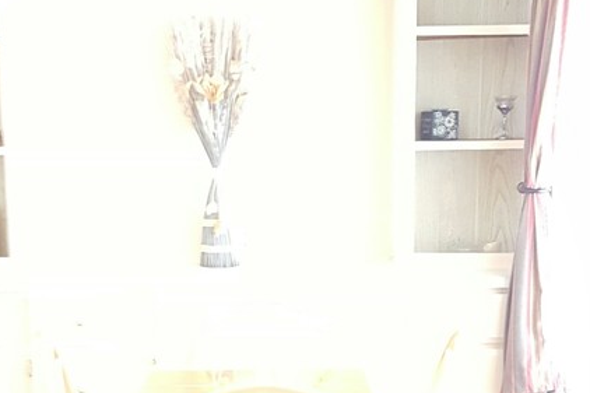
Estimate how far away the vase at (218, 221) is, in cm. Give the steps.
Endpoints: (218, 170), (218, 269)
Actual span ≈ 35.8 cm
Span in the image = 269 - 170 = 99 px
Focal length ≈ 1140 px
Depth = focal length * actual span / span in the image = 1140 * 35.8 / 99 = 412.2 cm
